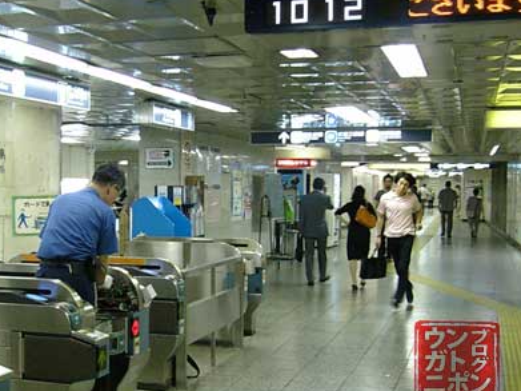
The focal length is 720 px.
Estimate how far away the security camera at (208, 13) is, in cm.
482.8
